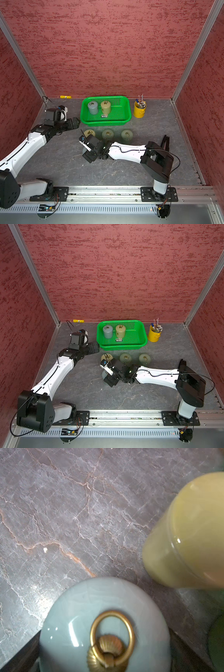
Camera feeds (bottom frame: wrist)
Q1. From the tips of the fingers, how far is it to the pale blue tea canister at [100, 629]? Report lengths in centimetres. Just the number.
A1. 3.6

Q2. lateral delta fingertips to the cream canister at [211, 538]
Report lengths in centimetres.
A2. right by 6.7

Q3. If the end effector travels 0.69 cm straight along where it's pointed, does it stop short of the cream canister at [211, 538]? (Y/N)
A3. Y

